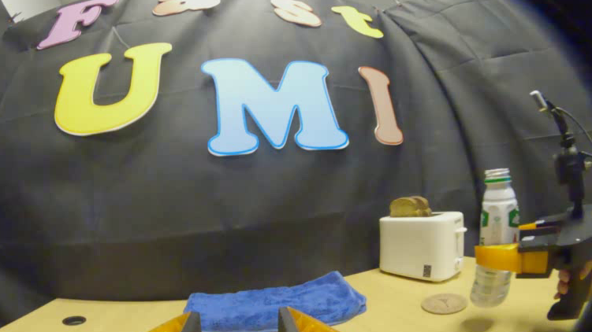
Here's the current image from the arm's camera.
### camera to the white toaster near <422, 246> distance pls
514 mm

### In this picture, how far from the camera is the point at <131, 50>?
568 mm

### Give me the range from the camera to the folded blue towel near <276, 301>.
427 mm

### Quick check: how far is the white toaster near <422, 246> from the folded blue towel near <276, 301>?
360 mm

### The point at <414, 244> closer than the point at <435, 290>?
no

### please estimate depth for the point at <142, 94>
542 mm

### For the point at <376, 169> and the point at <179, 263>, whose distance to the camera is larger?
the point at <376, 169>

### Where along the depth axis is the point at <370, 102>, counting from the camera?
789 mm

